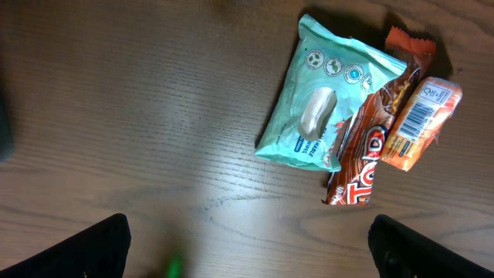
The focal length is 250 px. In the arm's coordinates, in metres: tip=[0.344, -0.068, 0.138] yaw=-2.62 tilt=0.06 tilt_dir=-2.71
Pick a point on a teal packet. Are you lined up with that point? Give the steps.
Teal packet: at (340, 69)
Where the gripper would land: (237, 104)
Offset right in the image ~ 0.073 m
Offset up in the image ~ 0.039 m
Image right, in the arm's axes = (cos(yaw), sin(yaw)) = (cos(-2.62), sin(-2.62)) = (-0.867, -0.498)
Image up, in the arm's axes = (-sin(yaw), cos(yaw)) = (0.498, -0.867)
Move = offset right * image right + offset up * image up = 0.073 * (-0.867, -0.498) + 0.039 * (0.498, -0.867) = (-0.044, -0.070) m
Target = tip + move = (0.344, -0.068) + (-0.044, -0.070) = (0.300, -0.138) m
Length of the move = sqrt((-0.044)**2 + (-0.070)**2) = 0.083 m
Lined up (within 0.02 m)? 0.083 >= 0.02, so no
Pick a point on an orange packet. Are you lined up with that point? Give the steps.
Orange packet: at (436, 96)
Where the gripper would land: (237, 104)
Offset right in the image ~ 0.158 m
Offset up in the image ~ 0.016 m
Image right, in the arm's axes = (cos(yaw), sin(yaw)) = (cos(-2.62), sin(-2.62)) = (-0.867, -0.498)
Image up, in the arm's axes = (-sin(yaw), cos(yaw)) = (0.498, -0.867)
Move = offset right * image right + offset up * image up = 0.158 * (-0.867, -0.498) + 0.016 * (0.498, -0.867) = (-0.129, -0.093) m
Target = tip + move = (0.344, -0.068) + (-0.129, -0.093) = (0.215, -0.161) m
Length of the move = sqrt((-0.129)**2 + (-0.093)**2) = 0.159 m
Lined up (within 0.02 m)? 0.159 >= 0.02, so no
